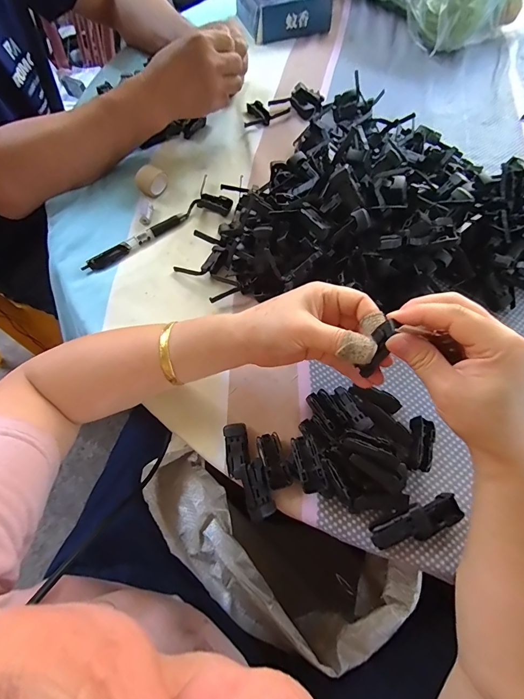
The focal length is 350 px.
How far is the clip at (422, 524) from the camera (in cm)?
28.3
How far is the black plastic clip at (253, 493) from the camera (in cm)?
28.8
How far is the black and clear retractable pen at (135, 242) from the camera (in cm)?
42.1
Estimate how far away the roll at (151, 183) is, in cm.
45.6
